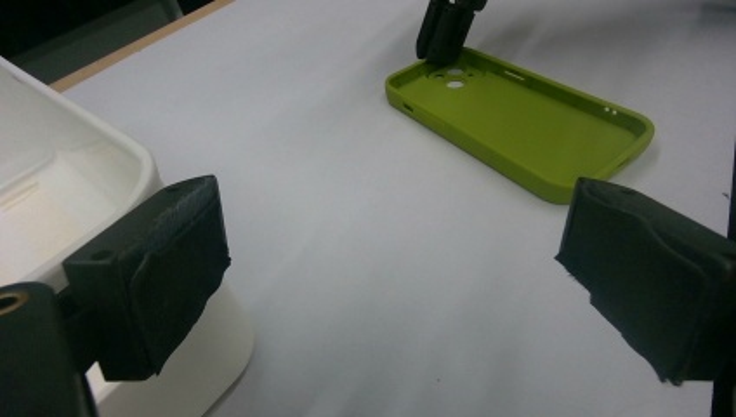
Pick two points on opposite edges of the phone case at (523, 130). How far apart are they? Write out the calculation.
Real size ~ 15.9 cm
Edge pixels: (387, 78), (622, 168)
Size in the image = sqrt((622 - 387)**2 + (168 - 78)**2) = 252 px
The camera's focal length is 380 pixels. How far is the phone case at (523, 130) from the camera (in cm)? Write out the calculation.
Distance from the camera = focal length * real size / size in the image = 380 * 15.9 / 252 = 24.0 cm
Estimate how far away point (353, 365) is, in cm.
15.0
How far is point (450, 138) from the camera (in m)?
0.233
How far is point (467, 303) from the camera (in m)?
0.162
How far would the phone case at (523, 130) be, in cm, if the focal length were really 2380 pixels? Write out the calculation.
Distance from the camera = focal length * real size / size in the image = 2380 * 15.9 / 252 = 150.2 cm
